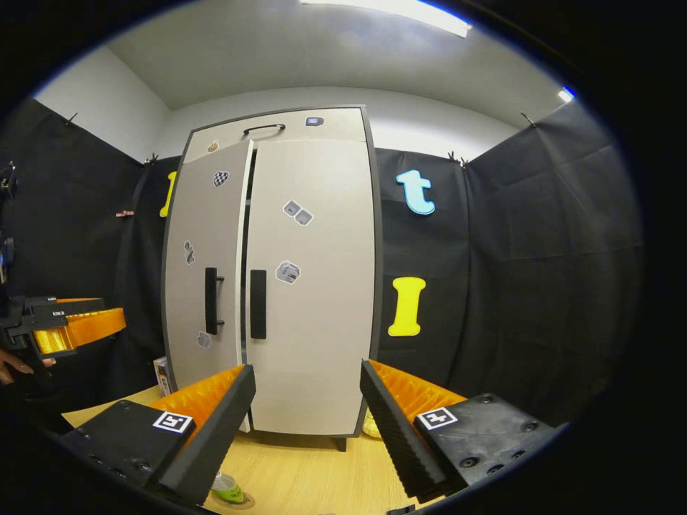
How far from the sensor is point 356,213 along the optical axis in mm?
449

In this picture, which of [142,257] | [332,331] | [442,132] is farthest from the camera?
[442,132]

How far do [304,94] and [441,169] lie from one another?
48.63 inches

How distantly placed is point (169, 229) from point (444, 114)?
77.71 inches

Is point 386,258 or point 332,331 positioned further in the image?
point 386,258

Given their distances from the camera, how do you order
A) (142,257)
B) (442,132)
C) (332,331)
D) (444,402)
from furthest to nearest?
1. (442,132)
2. (142,257)
3. (332,331)
4. (444,402)

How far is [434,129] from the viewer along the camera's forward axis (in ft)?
4.261

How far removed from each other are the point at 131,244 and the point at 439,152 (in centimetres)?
192.8

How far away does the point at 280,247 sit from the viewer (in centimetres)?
42.3

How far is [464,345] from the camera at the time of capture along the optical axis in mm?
984

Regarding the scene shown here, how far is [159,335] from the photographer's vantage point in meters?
0.847

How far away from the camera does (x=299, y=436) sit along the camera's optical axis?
47.7cm

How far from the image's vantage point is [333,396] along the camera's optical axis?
1.317ft

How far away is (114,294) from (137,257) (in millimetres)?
274

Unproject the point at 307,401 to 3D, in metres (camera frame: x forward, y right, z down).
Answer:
(0.395, -0.062, 0.349)

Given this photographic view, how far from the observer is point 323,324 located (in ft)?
1.362

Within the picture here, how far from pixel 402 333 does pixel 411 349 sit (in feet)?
0.368

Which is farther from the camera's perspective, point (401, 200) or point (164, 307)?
point (401, 200)

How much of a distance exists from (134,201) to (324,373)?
1402 mm

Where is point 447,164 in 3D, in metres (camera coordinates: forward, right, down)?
(1.168, 0.646, -0.621)

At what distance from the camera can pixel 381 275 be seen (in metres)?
0.444

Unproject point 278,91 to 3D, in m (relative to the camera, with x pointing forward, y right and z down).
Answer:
(1.358, -0.441, -1.571)

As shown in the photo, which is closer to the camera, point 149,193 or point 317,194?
point 317,194
